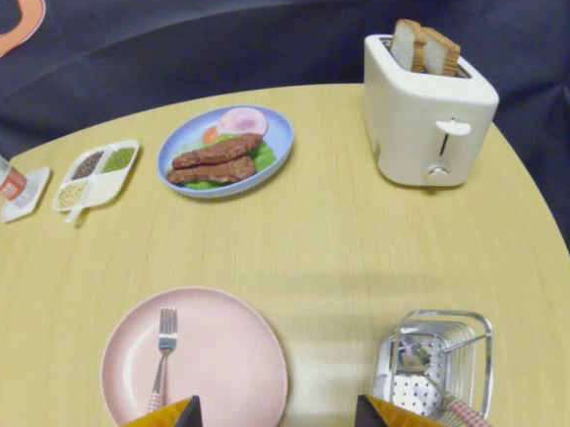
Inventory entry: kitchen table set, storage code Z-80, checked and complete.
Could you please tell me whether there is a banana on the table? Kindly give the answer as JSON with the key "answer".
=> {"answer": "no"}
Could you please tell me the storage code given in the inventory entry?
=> The storage code is Z-80.
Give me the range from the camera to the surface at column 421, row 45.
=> 11.5 in.
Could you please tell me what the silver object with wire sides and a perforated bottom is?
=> It is a metal wire basket.
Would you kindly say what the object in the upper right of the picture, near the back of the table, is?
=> It is a white toaster with slices of bread in it.
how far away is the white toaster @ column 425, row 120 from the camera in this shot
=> 11.4 in.
